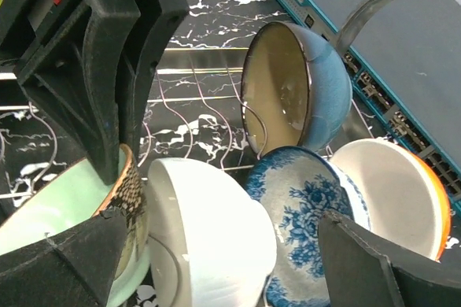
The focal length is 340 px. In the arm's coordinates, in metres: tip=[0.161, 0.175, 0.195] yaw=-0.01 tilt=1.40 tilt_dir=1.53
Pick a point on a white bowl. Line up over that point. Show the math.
White bowl: at (213, 246)
Where the gripper would land: (212, 237)
Gap right in the image ~ 0.001 m
Gap up in the image ~ -0.004 m
Image right, in the arm's axes = (cos(yaw), sin(yaw)) = (cos(-0.01), sin(-0.01)) = (1.000, -0.010)
Image up, in the arm's axes = (-sin(yaw), cos(yaw)) = (0.010, 1.000)
Move = gap right * image right + gap up * image up = 0.001 * (1.000, -0.010) + (-0.004) * (0.010, 1.000) = (0.001, -0.004) m
Target = tip + move = (0.161, 0.175) + (0.001, -0.004) = (0.162, 0.171) m
Distance to move = sqrt(0.001**2 + (-0.004)**2) = 0.004 m
Already lined up (within 0.02 m)? 0.004 < 0.02, so yes
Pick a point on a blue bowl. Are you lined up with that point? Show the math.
Blue bowl: at (296, 90)
Where the gripper would land: (212, 237)
Gap right in the image ~ 0.088 m
Gap up in the image ~ 0.181 m
Image right, in the arm's axes = (cos(yaw), sin(yaw)) = (cos(-0.01), sin(-0.01)) = (1.000, -0.010)
Image up, in the arm's axes = (-sin(yaw), cos(yaw)) = (0.010, 1.000)
Move = gap right * image right + gap up * image up = 0.088 * (1.000, -0.010) + 0.181 * (0.010, 1.000) = (0.090, 0.180) m
Target = tip + move = (0.161, 0.175) + (0.090, 0.180) = (0.251, 0.355) m
Distance to move = sqrt(0.090**2 + 0.180**2) = 0.201 m
Lined up (within 0.02 m)? 0.201 >= 0.02, so no
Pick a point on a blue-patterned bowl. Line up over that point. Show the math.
Blue-patterned bowl: at (294, 183)
Where the gripper would land: (212, 237)
Gap right in the image ~ 0.079 m
Gap up in the image ~ 0.079 m
Image right, in the arm's axes = (cos(yaw), sin(yaw)) = (cos(-0.01), sin(-0.01)) = (1.000, -0.010)
Image up, in the arm's axes = (-sin(yaw), cos(yaw)) = (0.010, 1.000)
Move = gap right * image right + gap up * image up = 0.079 * (1.000, -0.010) + 0.079 * (0.010, 1.000) = (0.080, 0.078) m
Target = tip + move = (0.161, 0.175) + (0.080, 0.078) = (0.241, 0.253) m
Distance to move = sqrt(0.080**2 + 0.078**2) = 0.112 m
Already lined up (within 0.02 m)? 0.112 >= 0.02, so no
